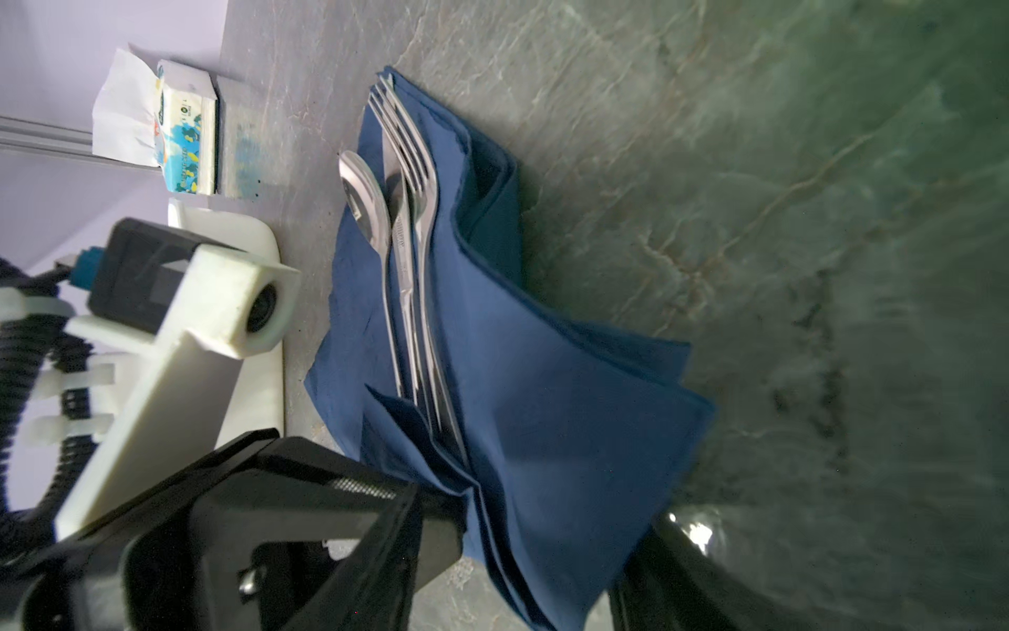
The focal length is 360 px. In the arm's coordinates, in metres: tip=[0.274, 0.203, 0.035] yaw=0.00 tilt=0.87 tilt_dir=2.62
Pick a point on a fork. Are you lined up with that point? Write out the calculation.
Fork: pixel (397, 123)
Going straight down, the gripper lands at: (559, 471)
Error right in the picture ≈ -0.085 m
Error up in the picture ≈ 0.120 m
Picture right, in the arm's axes = (cos(yaw), sin(yaw)) = (cos(0.00), sin(0.00)) = (1.000, 0.000)
Picture up, in the arm's axes = (-sin(yaw), cos(yaw)) = (0.000, 1.000)
Move = error right × picture right + error up × picture up = -0.085 × (1.000, 0.000) + 0.120 × (0.000, 1.000) = (-0.085, 0.120) m
Target = tip + move = (0.274, 0.203) + (-0.085, 0.120) = (0.189, 0.323) m
Length of the move = √((-0.085)² + 0.120²) = 0.147 m
Lined up (within 0.02 m)? 0.147 ≥ 0.02, so no
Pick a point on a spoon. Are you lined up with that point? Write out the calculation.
Spoon: pixel (366, 200)
Going straight down, the gripper lands at: (559, 471)
Error right in the picture ≈ -0.103 m
Error up in the picture ≈ 0.090 m
Picture right, in the arm's axes = (cos(yaw), sin(yaw)) = (cos(0.00), sin(0.00)) = (1.000, 0.000)
Picture up, in the arm's axes = (-sin(yaw), cos(yaw)) = (0.000, 1.000)
Move = error right × picture right + error up × picture up = -0.103 × (1.000, 0.000) + 0.090 × (0.000, 1.000) = (-0.103, 0.090) m
Target = tip + move = (0.274, 0.203) + (-0.103, 0.090) = (0.171, 0.293) m
Length of the move = √((-0.103)² + 0.090²) = 0.137 m
Lined up (within 0.02 m)? 0.137 ≥ 0.02, so no
